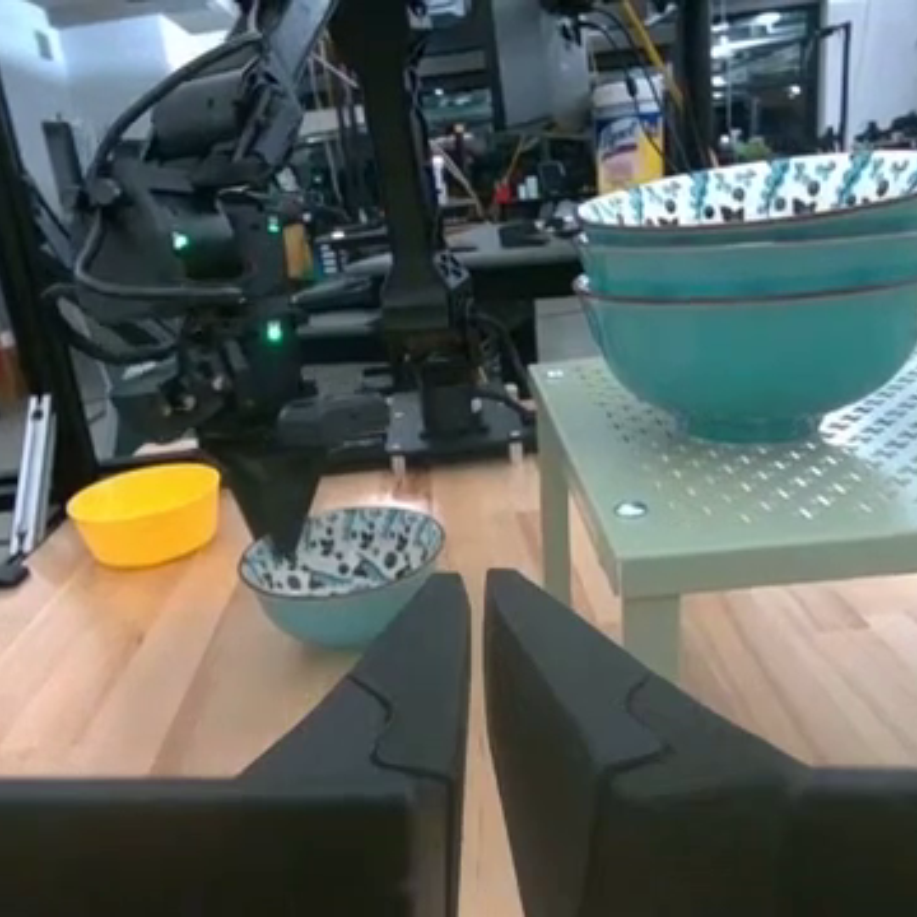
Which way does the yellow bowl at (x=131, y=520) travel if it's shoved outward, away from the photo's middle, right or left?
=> Left.
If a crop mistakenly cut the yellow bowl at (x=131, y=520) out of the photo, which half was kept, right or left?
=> Right.
